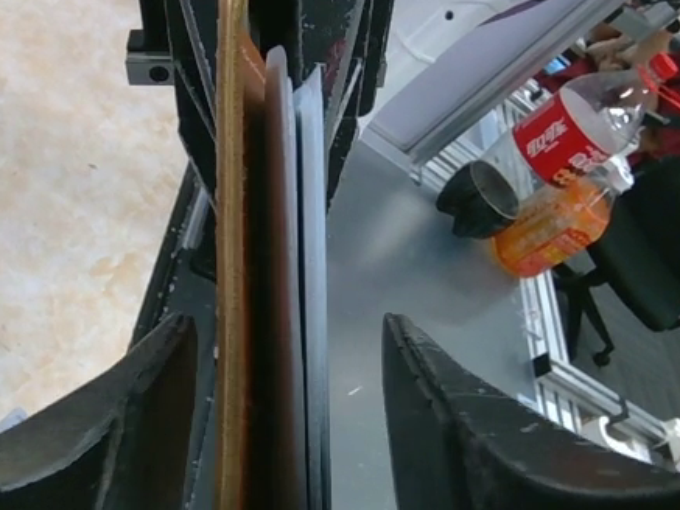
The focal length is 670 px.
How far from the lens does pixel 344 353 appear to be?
68.6cm

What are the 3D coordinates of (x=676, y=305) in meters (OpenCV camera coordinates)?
(1.217, 0.183, 2.540)

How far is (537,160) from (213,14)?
0.750 meters

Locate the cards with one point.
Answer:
[305, 333]

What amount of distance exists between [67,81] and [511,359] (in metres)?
0.624

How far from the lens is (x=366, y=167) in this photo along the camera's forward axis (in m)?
0.902

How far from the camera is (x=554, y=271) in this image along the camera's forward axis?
9.315 feet

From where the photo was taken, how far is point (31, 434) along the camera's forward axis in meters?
0.080

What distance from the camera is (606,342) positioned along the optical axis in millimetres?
2844

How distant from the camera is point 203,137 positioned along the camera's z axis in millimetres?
195

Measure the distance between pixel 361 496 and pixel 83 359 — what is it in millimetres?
273

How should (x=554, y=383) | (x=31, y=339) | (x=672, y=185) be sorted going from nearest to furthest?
(x=31, y=339) < (x=554, y=383) < (x=672, y=185)

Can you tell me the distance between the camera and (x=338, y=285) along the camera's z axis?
735 mm

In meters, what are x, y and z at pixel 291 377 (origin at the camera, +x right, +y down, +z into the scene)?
(-0.008, 0.020, 0.113)

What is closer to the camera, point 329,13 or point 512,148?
point 329,13

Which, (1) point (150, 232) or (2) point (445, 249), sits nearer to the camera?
(1) point (150, 232)

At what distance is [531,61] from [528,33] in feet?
0.120

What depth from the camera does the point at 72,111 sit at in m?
0.614
